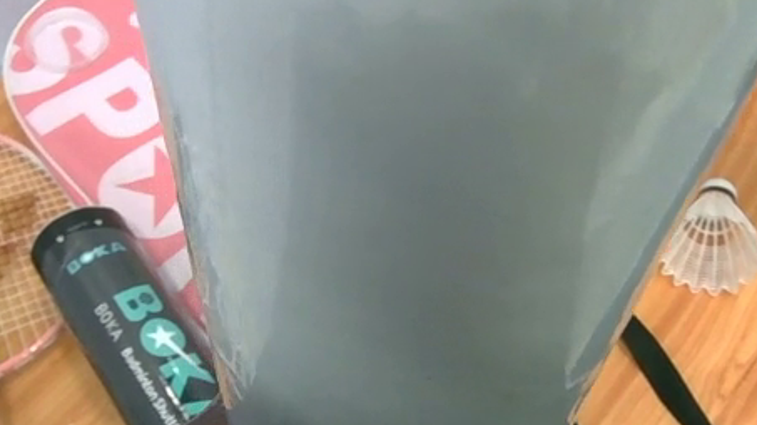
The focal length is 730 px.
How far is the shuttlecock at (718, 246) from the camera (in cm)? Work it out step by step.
Physical span ≈ 6.1 cm
Edge pixels: (693, 292), (740, 209)
Apparent span = √((740 − 693)² + (292 − 209)²) = 95 px
Depth = focal length × physical span / apparent span = 730 × 6.1 / 95 = 46.9 cm
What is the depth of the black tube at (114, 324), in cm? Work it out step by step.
Physical span ≈ 5.3 cm
Edge pixels: (82, 345), (162, 296)
Apparent span = √((162 − 82)² + (345 − 296)²) = 94 px
Depth = focal length × physical span / apparent span = 730 × 5.3 / 94 = 41.2 cm
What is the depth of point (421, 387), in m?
0.064
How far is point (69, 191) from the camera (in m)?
0.546
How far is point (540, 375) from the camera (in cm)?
6.7
